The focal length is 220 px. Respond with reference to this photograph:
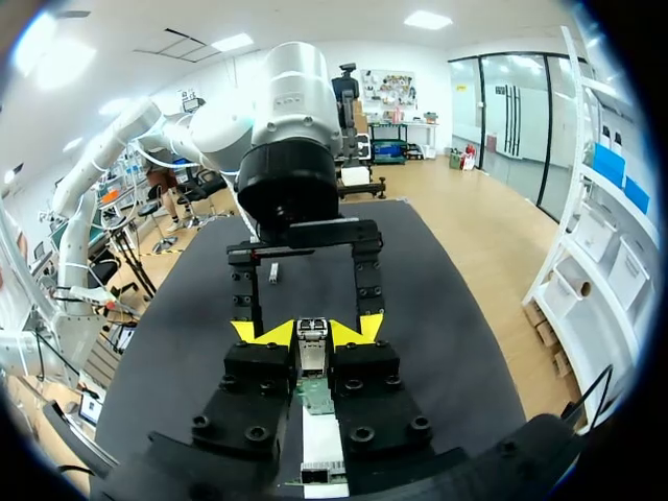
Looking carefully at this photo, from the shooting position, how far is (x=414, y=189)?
2563mm

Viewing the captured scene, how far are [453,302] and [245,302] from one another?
13.07 inches

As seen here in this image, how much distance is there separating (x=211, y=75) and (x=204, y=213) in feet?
9.55

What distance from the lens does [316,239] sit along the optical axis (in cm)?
17.7

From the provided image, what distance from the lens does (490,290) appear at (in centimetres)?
114.1

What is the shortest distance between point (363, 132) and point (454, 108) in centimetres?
252.1

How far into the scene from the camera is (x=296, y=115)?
0.17 meters

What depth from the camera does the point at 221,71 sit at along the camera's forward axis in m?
2.94

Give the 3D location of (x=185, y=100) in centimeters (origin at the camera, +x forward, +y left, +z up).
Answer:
(316.5, 276.7, 292.7)

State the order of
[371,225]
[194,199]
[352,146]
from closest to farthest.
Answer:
[371,225] < [194,199] < [352,146]

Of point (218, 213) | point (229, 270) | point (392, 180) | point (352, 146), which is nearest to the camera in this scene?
point (229, 270)

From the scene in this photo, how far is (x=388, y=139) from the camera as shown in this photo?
3.69 meters

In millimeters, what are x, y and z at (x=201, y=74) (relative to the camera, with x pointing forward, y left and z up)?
(2910, 2343, 3344)

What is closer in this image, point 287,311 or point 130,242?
point 287,311

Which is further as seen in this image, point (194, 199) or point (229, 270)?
point (194, 199)

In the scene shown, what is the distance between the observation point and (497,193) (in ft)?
7.56

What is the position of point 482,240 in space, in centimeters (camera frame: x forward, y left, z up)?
(156.8, -143.3, 2.6)

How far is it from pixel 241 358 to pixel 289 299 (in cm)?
32.1

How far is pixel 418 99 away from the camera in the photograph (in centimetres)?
329.5

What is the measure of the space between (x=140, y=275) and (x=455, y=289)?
6.019 feet

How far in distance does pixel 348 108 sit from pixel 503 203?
225.9cm

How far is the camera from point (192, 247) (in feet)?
1.90

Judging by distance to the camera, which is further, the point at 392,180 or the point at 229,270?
the point at 392,180
